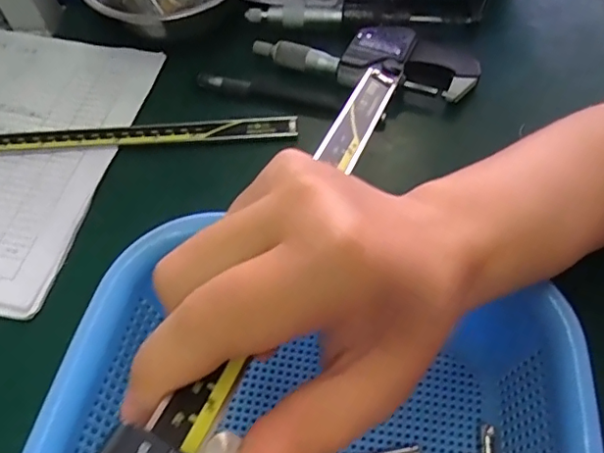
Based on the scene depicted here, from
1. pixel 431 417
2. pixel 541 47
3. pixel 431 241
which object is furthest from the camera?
pixel 541 47

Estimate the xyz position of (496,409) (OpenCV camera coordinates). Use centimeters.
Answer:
(9.6, 9.0, 27.6)

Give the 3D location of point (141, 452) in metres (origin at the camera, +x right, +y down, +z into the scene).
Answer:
(-0.037, 0.052, 0.133)

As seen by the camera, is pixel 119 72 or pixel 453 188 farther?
pixel 119 72

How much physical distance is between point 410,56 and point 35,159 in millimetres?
262

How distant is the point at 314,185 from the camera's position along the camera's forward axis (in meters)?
0.16

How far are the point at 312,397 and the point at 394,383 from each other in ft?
0.08

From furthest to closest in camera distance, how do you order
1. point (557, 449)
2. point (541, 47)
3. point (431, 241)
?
point (541, 47) → point (557, 449) → point (431, 241)

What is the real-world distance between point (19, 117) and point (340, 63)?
226mm

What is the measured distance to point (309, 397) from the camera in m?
0.15

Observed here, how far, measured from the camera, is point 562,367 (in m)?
0.23

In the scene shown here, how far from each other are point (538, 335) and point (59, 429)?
0.20m

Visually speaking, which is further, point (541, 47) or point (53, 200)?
point (541, 47)

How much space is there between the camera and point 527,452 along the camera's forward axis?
0.793 feet

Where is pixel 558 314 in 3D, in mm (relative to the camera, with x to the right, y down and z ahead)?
(106, 36, 230)

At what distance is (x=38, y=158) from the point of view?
380 millimetres

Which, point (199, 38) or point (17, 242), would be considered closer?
point (17, 242)

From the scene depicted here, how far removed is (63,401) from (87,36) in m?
0.31

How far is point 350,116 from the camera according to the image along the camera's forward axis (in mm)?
256

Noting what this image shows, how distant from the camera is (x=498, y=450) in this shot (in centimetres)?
26.7

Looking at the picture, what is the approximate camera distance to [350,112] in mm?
257

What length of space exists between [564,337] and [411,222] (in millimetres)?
90

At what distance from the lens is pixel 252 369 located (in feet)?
0.51
